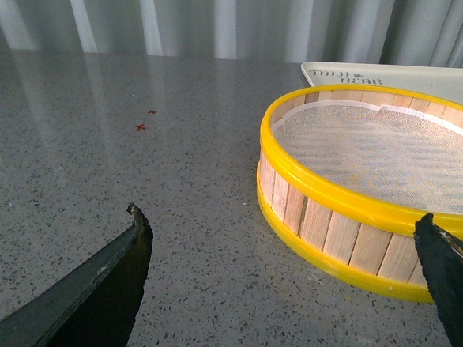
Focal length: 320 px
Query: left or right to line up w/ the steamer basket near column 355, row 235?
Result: right
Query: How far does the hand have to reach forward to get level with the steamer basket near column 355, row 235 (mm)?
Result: Roughly 64 millimetres ahead of the tips.
